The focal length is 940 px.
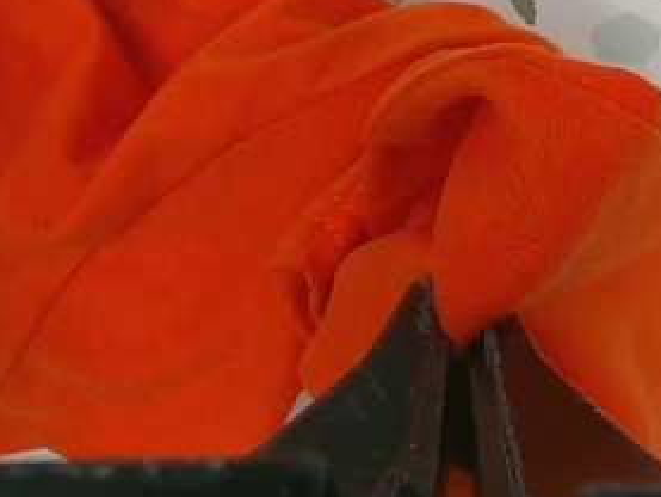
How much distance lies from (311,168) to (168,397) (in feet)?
0.28

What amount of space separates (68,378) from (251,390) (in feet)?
0.18

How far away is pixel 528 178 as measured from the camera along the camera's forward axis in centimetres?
12.9

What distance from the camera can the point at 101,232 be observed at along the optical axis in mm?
247

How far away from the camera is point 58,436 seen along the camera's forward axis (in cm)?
29.3

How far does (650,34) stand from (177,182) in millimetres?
136

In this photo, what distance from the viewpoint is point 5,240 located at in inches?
9.97

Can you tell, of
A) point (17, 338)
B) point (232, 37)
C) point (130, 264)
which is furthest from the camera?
point (17, 338)

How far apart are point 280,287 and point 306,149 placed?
0.122 feet

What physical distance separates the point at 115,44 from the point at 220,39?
3.0cm

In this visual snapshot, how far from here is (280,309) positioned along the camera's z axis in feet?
0.81

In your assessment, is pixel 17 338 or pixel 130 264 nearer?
pixel 130 264

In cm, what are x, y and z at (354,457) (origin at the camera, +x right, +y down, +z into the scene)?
(0.2, 1.8, 8.2)

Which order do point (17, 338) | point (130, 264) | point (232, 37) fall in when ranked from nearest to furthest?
1. point (232, 37)
2. point (130, 264)
3. point (17, 338)

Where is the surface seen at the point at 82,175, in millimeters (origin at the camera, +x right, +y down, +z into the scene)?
(-60, -18, 242)

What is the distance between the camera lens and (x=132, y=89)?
0.25 m

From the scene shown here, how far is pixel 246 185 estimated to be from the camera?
23.4 centimetres

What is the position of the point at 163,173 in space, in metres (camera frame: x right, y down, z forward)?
(-0.040, -0.018, 0.235)

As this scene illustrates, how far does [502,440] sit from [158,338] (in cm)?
18.6

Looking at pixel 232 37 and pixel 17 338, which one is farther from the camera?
pixel 17 338

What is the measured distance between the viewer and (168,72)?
0.839 ft

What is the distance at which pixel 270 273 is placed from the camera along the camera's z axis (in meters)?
0.24
